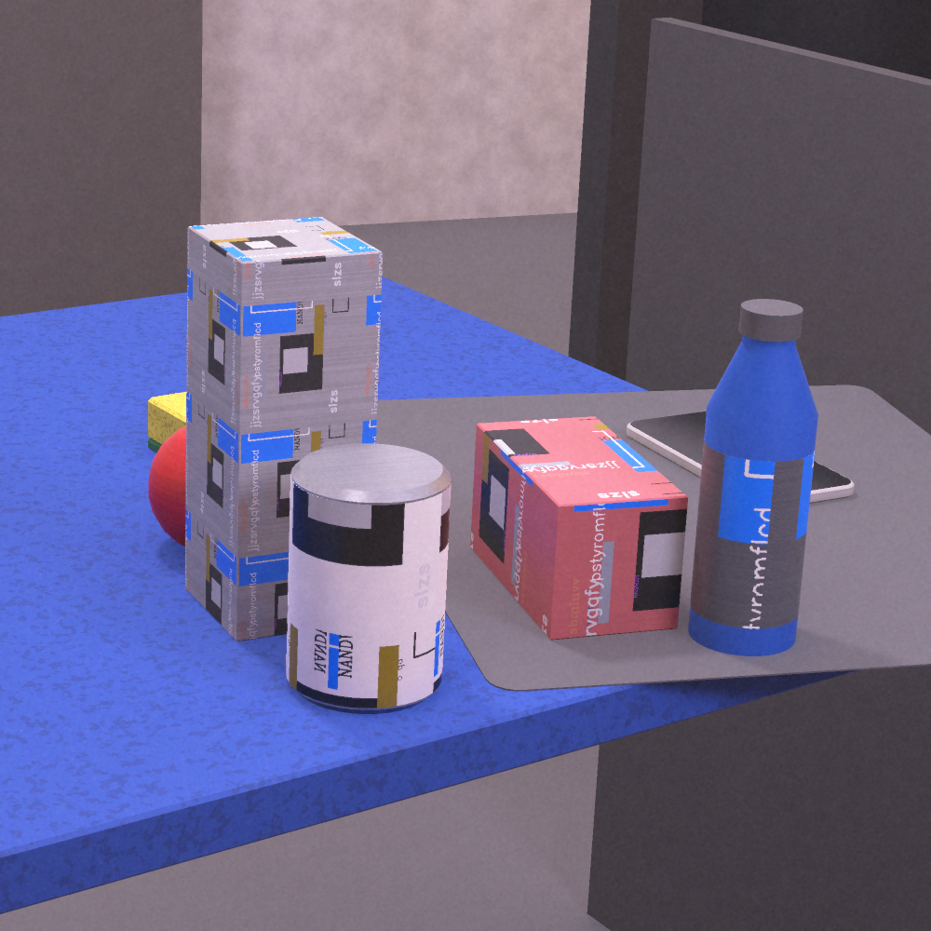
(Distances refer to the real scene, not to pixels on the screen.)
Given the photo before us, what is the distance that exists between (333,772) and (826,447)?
54.6cm

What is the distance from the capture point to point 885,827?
74.07 inches

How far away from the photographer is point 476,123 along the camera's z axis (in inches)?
189.16

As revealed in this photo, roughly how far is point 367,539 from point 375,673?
66mm

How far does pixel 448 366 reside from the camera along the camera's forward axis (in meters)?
1.618

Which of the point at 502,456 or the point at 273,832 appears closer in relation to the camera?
the point at 273,832

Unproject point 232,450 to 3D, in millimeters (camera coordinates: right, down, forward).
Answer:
(-113, -7, 1140)

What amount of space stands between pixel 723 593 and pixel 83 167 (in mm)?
2899

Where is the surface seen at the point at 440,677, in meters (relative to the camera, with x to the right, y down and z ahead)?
(-0.012, 0.100, 1.117)

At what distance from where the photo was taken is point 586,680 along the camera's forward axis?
114.0 cm

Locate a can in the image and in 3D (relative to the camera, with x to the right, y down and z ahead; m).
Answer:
[367, 577], at (-0.044, 0.051, 1.067)

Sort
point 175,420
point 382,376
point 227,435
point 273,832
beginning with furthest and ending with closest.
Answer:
point 382,376 → point 175,420 → point 227,435 → point 273,832

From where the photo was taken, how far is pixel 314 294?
3.683ft

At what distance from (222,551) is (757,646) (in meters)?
0.270

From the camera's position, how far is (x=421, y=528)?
106.9 centimetres

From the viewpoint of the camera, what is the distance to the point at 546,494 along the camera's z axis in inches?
46.20

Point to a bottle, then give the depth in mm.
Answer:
(755, 490), 1146 mm

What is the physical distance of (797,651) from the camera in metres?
1.184

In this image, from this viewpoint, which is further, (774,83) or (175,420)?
(774,83)
